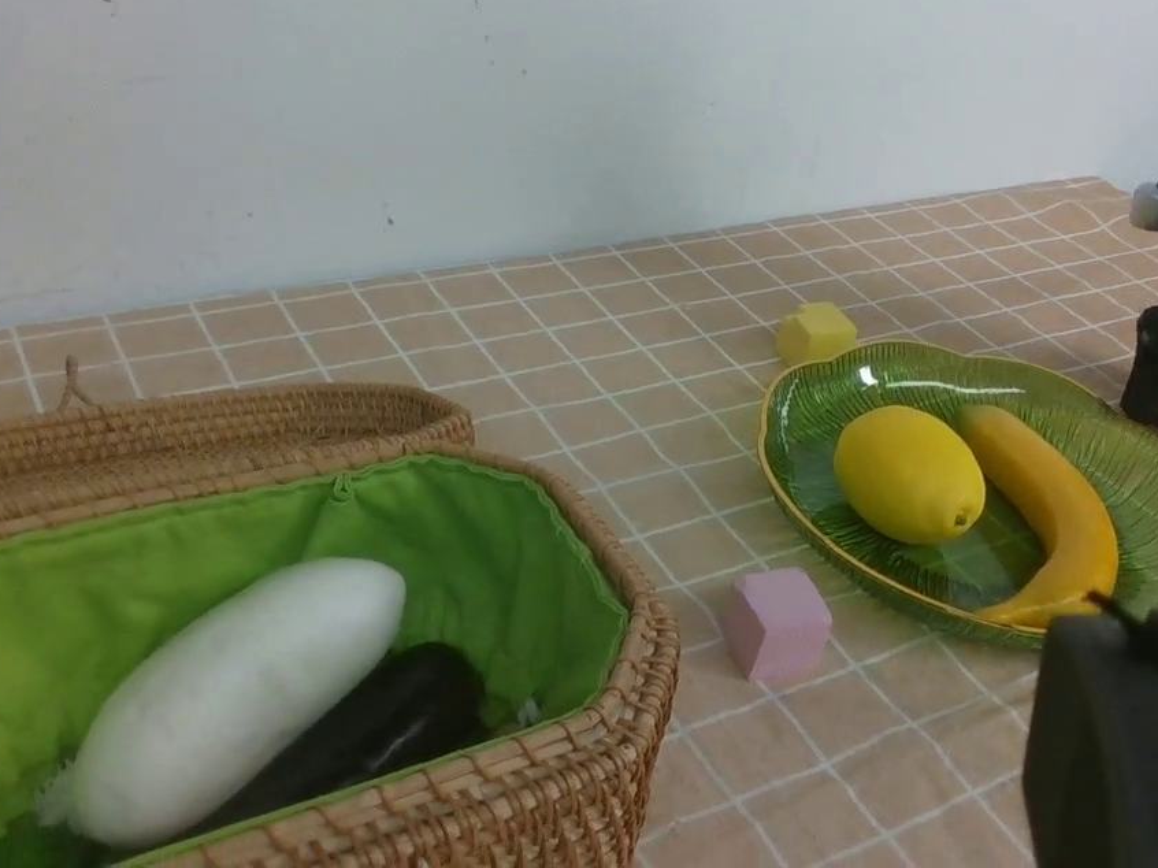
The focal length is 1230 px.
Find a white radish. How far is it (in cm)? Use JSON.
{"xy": [268, 660], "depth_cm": 42.5}
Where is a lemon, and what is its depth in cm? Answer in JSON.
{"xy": [906, 468], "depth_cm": 62.4}
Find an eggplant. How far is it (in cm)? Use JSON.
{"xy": [401, 719], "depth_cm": 44.2}
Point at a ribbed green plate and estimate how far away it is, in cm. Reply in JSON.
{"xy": [973, 582], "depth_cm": 64.9}
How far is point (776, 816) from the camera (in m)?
0.506
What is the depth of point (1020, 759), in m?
0.552
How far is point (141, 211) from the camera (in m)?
0.739
